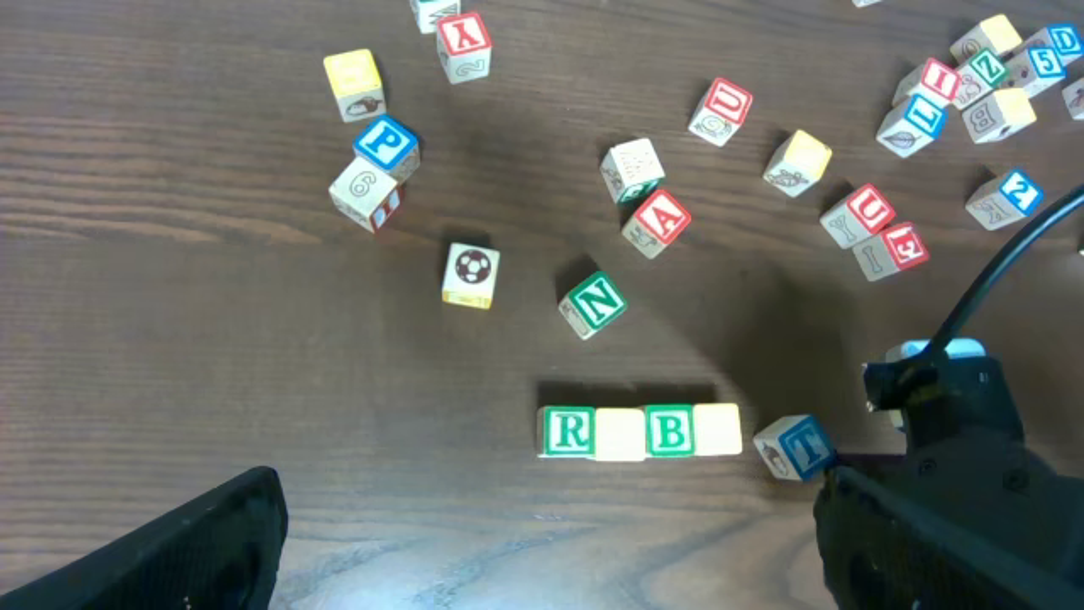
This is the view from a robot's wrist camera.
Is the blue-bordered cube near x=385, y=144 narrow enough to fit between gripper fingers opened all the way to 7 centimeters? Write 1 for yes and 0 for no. 1
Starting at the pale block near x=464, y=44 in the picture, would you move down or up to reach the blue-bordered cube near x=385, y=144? Down
